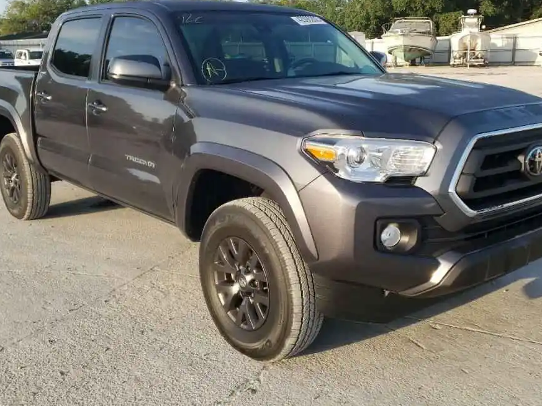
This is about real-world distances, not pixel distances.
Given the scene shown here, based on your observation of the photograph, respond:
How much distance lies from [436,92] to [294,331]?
1462mm

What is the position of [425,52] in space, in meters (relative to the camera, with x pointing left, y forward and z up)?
(-7.69, 31.67, 7.48)

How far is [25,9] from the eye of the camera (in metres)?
74.7

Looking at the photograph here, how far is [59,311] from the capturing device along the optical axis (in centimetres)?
401

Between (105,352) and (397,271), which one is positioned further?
(105,352)

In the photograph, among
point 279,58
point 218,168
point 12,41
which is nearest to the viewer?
point 218,168

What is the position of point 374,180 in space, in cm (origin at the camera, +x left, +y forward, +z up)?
(-46, 281, 10)

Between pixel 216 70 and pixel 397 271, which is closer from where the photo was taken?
pixel 397 271

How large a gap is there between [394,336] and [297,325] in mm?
844

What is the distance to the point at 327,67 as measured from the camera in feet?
14.2

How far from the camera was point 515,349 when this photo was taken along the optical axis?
11.3ft

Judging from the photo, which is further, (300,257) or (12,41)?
(12,41)

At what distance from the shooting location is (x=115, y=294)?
14.0 feet

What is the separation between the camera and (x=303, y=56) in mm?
4313

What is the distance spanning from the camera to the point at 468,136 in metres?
2.87

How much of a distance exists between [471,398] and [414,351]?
51 cm

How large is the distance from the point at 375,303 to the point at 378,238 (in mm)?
359

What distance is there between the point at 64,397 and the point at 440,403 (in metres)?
1.76

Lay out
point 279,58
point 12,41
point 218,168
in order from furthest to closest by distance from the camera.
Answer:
point 12,41, point 279,58, point 218,168

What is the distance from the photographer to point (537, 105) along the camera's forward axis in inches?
133

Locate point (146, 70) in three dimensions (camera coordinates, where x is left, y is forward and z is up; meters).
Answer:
(0.71, 3.63, 0.76)

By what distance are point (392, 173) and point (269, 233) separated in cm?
64

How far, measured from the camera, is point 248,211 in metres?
3.15
